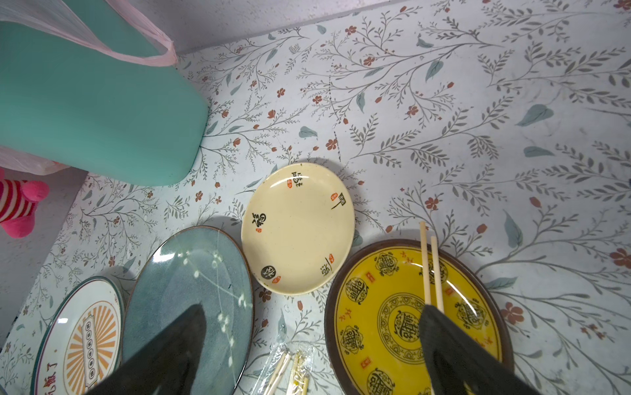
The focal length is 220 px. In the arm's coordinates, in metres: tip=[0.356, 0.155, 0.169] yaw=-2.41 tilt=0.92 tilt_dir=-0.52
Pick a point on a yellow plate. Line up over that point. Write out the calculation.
Yellow plate: at (359, 307)
Where the gripper would land: (369, 305)
Error right in the image ~ -0.010 m
Error up in the image ~ -0.003 m
Image right, in the arm's axes = (cos(yaw), sin(yaw)) = (cos(-2.41), sin(-2.41)) = (-0.744, -0.668)
Image up, in the arm's axes = (-sin(yaw), cos(yaw)) = (0.668, -0.744)
Move = error right * image right + error up * image up = -0.010 * (-0.744, -0.668) + (-0.003) * (0.668, -0.744) = (0.005, 0.009) m
Target = tip + move = (0.356, 0.155) + (0.005, 0.009) = (0.361, 0.164) m
Distance to move = sqrt(0.005**2 + 0.009**2) = 0.010 m
Lined up to begin with (within 0.02 m)? 0.010 < 0.02, so yes
